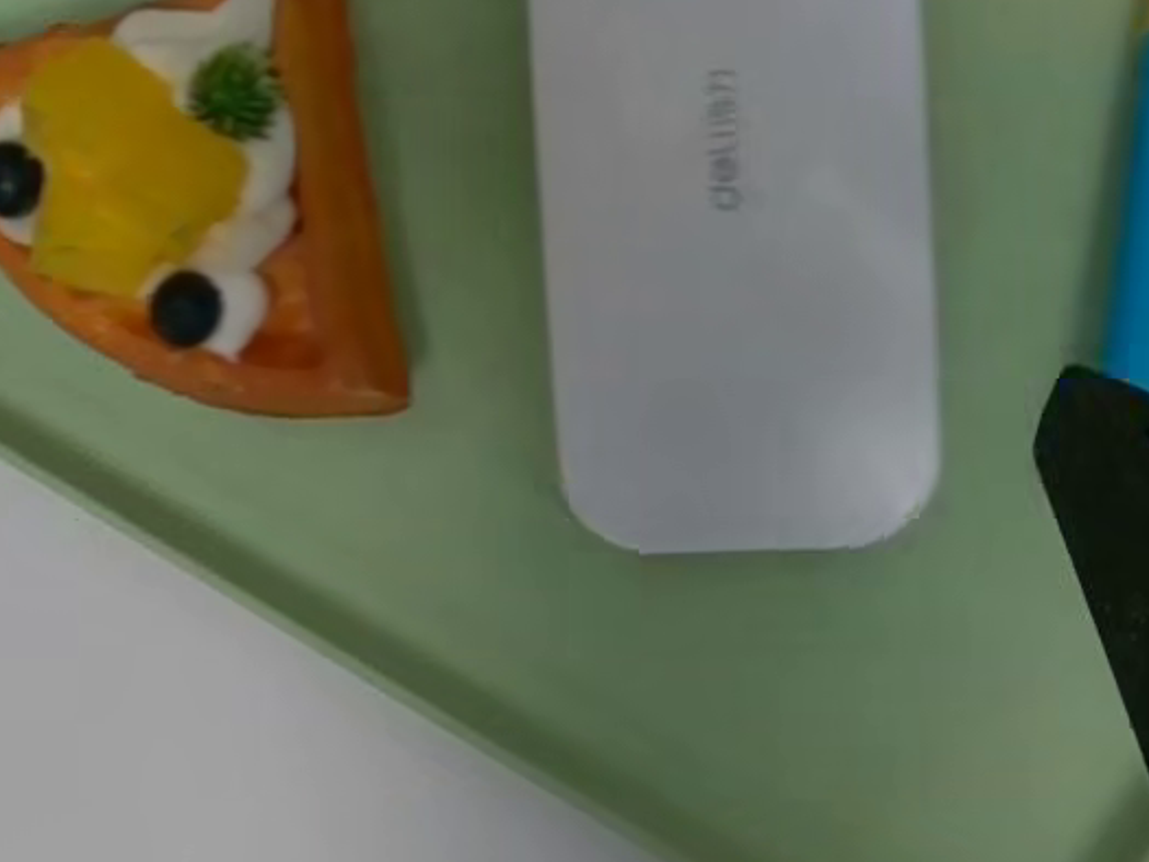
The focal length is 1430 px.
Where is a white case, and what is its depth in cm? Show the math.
Location: (734, 156)
Edge pixels: (538, 157), (927, 135)
Size in pixels = sqrt((927 - 538)^2 + (157 - 135)^2) = 390 px
Real size ≈ 6.1 cm
Distance from the camera = focal length * real size / size in pixels = 1430 * 6.1 / 390 = 22.4 cm
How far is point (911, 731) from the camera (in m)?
0.253
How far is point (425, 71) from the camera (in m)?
0.272
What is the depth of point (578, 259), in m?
0.235
